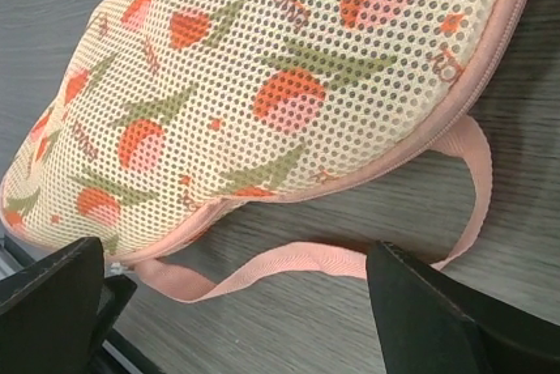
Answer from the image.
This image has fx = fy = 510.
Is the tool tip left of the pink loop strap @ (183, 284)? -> No.
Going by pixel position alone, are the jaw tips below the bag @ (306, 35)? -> Yes.
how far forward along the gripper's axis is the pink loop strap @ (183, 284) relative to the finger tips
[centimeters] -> 6.0 cm.
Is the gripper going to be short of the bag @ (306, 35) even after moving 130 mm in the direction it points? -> No.
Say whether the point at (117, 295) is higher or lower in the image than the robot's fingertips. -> Lower.
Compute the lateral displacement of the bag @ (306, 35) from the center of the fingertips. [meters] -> 0.024 m right.
